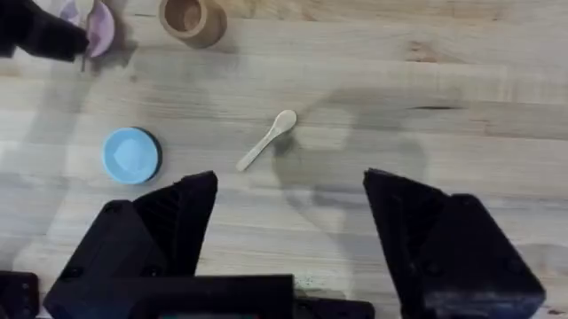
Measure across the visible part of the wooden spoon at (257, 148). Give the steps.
True span ≈ 11.1 cm
Edge pixels: (237, 169), (295, 112)
Span in pixels = √((295 - 237)² + (169 - 112)²) = 81 px
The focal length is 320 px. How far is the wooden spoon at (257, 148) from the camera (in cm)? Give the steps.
Distance from the camera = focal length × true span / span in pixels = 320 × 11.1 / 81 = 43.9 cm
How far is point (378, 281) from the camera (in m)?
0.454
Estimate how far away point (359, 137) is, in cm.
43.4
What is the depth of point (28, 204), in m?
0.471
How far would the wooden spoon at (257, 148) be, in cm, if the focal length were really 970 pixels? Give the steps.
Distance from the camera = focal length × true span / span in pixels = 970 × 11.1 / 81 = 132.9 cm
